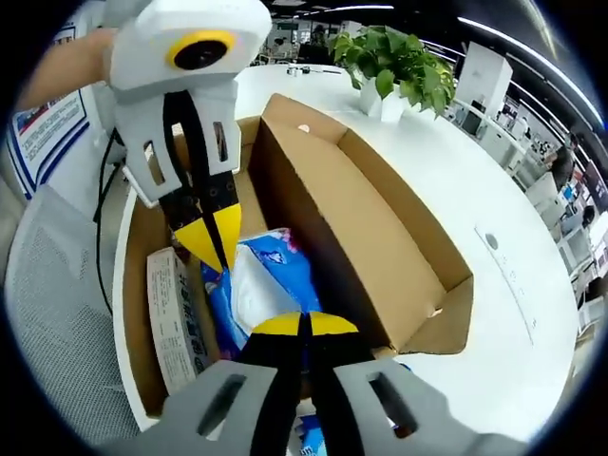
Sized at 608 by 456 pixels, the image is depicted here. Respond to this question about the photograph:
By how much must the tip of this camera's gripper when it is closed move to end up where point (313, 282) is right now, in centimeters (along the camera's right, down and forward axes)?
(-0.5, -1.1, 2.2)

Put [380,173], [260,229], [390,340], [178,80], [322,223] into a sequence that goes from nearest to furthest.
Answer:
[178,80], [390,340], [322,223], [260,229], [380,173]

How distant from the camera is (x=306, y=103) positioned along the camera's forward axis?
1.727 feet

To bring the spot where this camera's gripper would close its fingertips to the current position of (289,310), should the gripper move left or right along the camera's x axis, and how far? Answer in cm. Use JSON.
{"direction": "left", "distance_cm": 2.2}

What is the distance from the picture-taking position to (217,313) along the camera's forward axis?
0.408 ft

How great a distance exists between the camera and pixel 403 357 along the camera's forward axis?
15.2cm

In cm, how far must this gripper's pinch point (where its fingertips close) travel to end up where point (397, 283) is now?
5.8

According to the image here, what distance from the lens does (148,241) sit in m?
0.147

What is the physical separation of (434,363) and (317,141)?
33.4cm

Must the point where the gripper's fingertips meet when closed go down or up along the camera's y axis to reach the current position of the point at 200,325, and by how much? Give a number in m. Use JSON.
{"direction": "down", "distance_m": 0.038}

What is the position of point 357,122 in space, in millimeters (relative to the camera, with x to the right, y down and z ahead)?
(138, -270, 466)

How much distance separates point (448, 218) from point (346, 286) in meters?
0.269

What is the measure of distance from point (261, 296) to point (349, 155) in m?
0.264

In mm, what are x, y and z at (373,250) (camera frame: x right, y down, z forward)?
(52, 20, 146)

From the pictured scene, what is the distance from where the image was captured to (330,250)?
13.7 centimetres

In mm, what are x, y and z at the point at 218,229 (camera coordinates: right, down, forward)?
(-56, 3, 123)

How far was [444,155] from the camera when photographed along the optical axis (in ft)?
1.396

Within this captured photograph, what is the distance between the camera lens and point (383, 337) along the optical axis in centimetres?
9.4

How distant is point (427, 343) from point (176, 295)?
168 millimetres

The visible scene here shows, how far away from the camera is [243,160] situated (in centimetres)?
27.8

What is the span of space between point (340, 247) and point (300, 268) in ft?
0.152

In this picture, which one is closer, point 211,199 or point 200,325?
point 211,199

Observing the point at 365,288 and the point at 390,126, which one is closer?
the point at 365,288

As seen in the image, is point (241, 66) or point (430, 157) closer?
point (241, 66)

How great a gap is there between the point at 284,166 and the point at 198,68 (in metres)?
0.131

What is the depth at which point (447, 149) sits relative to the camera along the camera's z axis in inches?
17.98

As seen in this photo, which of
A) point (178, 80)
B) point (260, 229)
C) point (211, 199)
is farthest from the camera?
point (260, 229)
